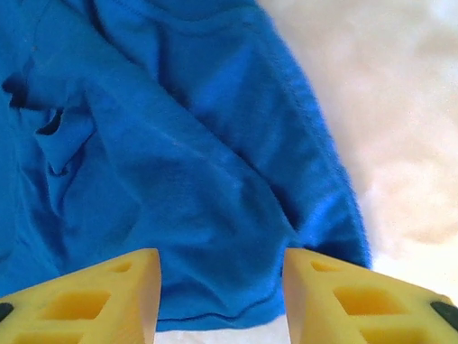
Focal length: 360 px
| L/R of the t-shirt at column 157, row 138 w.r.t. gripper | Left. |
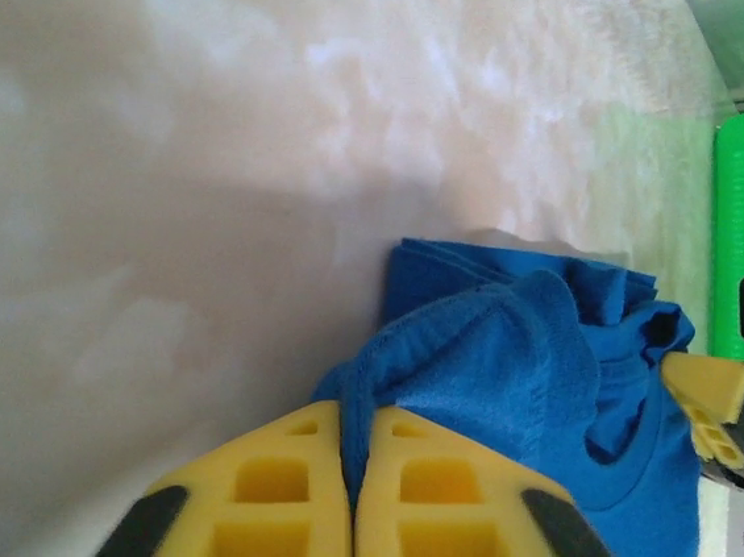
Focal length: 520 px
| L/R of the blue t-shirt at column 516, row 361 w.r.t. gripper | Right. |
